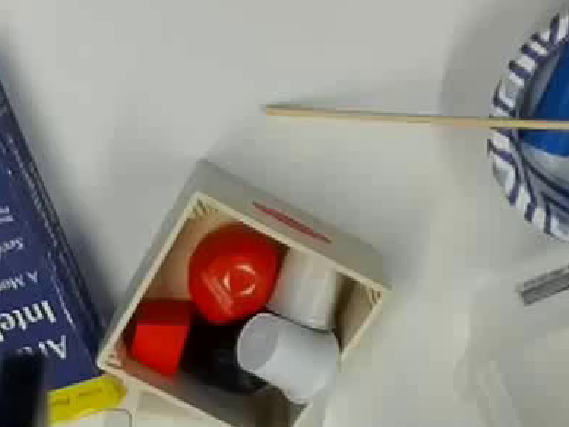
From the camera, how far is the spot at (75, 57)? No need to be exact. 0.66 m
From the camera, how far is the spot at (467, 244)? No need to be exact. 0.71 m
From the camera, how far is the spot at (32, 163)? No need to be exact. 0.68 m
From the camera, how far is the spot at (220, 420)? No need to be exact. 0.67 m
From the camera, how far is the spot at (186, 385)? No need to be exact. 0.68 m
